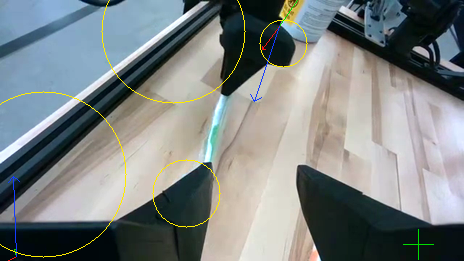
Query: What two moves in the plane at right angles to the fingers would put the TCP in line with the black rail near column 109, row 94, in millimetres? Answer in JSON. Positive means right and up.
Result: {"right_mm": -143, "up_mm": 9}
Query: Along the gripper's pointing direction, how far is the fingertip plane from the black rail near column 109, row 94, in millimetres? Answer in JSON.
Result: {"value_mm": 149}
